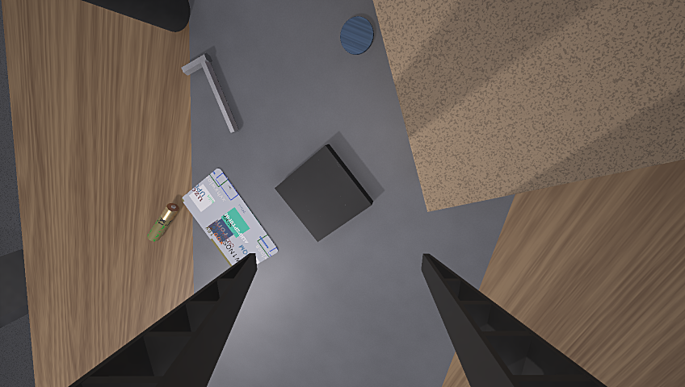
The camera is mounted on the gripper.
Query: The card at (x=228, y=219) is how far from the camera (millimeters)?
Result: 234
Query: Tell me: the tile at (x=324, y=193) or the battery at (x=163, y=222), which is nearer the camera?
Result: tile
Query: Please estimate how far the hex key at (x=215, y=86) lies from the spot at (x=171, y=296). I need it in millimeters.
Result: 219
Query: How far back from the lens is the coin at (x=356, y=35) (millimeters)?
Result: 169
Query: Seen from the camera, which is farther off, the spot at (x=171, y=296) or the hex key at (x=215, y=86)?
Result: spot at (x=171, y=296)
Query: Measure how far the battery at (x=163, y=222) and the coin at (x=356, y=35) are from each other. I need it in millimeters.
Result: 222
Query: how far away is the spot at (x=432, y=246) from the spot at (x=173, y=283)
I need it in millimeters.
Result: 255
